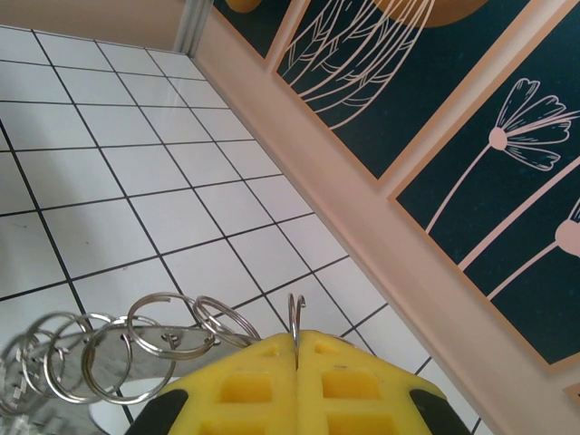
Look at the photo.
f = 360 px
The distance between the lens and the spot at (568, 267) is 43.9 centimetres.
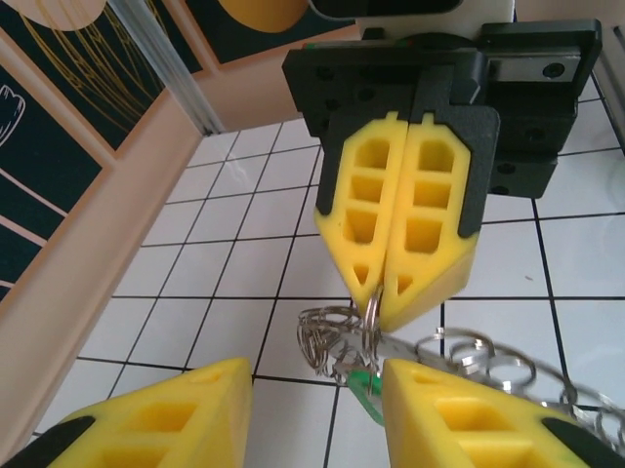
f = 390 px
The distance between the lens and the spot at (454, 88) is 11.9 centimetres.
